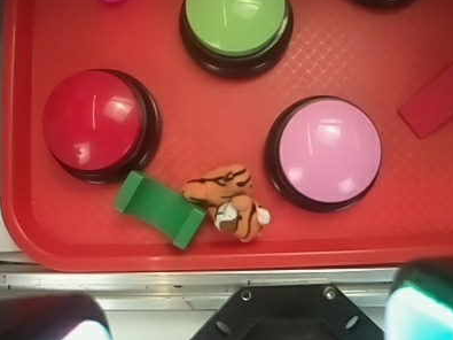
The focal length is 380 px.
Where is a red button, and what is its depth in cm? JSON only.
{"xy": [94, 120], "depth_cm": 24.9}
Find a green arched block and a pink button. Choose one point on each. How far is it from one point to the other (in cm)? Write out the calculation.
Green arched block: at (156, 208), depth ≈ 26.7 cm
Pink button: at (326, 151), depth ≈ 26.3 cm
Gap across the image ≈ 12.6 cm
Depth gap = 26.7 − 26.3 = 0.4 cm
Distance = √(gap across the image² + depth gap²) = √(12.6² + 0.4²) = 12.6 cm
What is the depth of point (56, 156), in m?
0.257
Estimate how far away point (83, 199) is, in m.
0.285
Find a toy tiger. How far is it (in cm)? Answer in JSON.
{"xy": [225, 201], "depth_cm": 26.7}
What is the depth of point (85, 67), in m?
0.291
